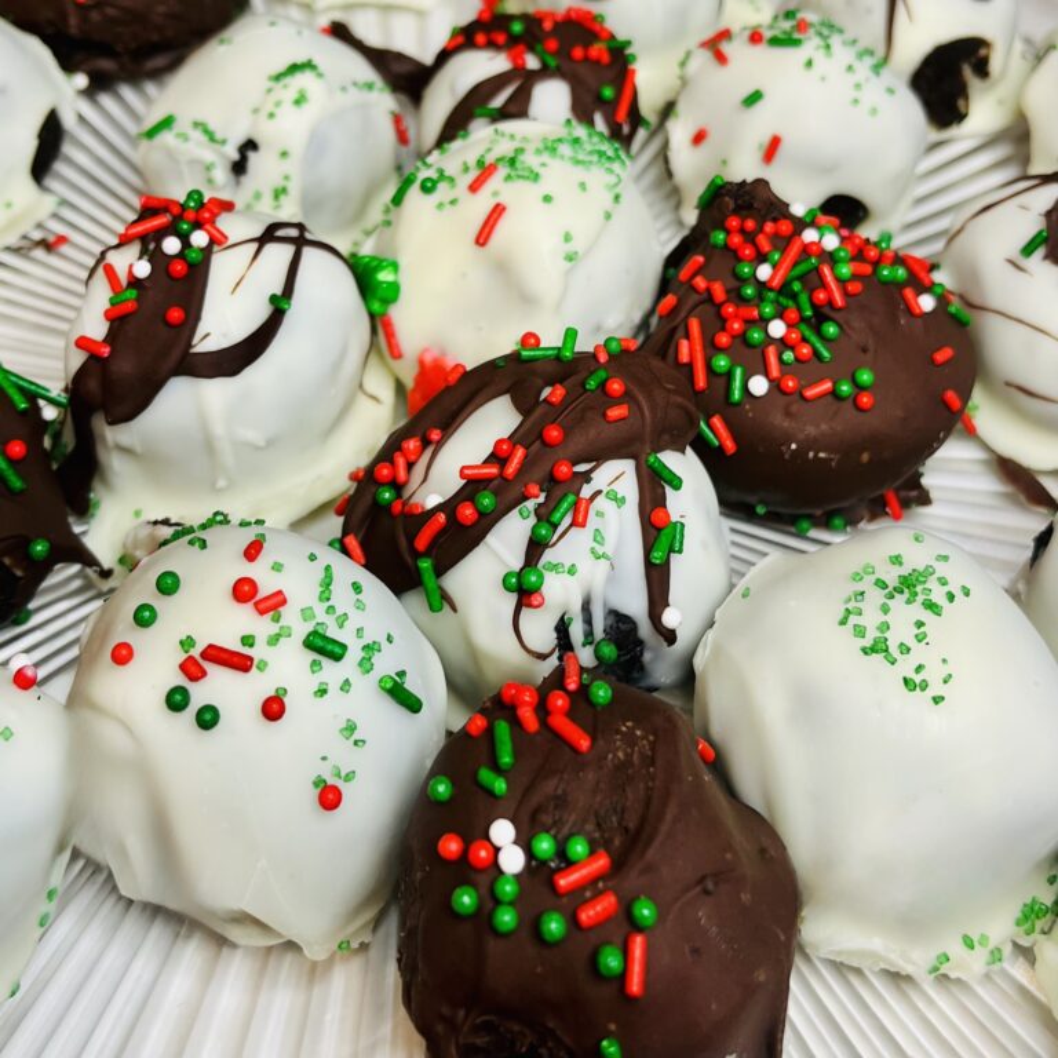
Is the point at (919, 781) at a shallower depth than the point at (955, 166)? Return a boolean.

True

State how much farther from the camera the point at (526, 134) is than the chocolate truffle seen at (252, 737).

4.3 centimeters

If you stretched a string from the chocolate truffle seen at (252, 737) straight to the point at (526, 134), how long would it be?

7.9 centimeters

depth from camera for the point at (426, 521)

15.3 centimeters

